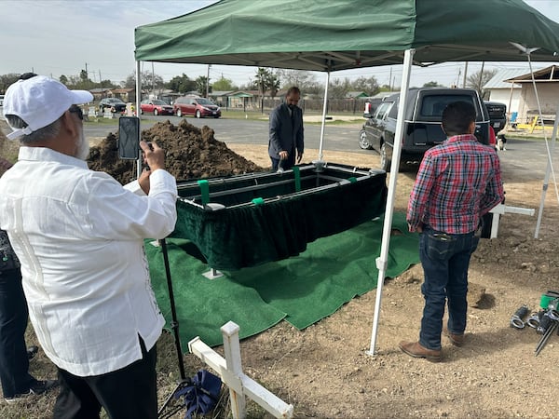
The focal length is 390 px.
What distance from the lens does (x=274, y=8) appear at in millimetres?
3021

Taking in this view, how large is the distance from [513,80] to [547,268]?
25.3m

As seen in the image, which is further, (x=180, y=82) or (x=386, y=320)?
(x=180, y=82)

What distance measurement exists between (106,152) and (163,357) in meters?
6.72

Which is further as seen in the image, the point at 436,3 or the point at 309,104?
the point at 309,104

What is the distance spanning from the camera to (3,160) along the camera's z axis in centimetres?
223

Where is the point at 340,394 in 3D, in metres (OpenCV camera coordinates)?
(0.38, 1.15, 2.45)

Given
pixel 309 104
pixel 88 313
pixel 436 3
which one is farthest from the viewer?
pixel 309 104

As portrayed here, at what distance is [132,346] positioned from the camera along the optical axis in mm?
1397

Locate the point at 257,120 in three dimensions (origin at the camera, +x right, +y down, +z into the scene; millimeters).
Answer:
(-1637, -6654, 29391)

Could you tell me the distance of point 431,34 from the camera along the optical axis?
7.54 ft

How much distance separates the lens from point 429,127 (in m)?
7.53

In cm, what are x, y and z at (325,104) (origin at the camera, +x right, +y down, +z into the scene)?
(75, -172, 643)

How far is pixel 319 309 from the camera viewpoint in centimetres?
340

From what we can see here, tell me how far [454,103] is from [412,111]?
5.48 metres

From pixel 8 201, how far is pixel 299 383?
2.01 metres

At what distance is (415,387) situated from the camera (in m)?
2.51

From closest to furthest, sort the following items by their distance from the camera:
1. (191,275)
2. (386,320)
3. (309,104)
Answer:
(386,320)
(191,275)
(309,104)

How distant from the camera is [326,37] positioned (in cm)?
263

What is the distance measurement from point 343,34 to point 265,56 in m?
2.69

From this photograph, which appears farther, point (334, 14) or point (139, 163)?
point (139, 163)

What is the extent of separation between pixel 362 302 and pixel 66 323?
8.94 ft

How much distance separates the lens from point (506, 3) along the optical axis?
2.69m
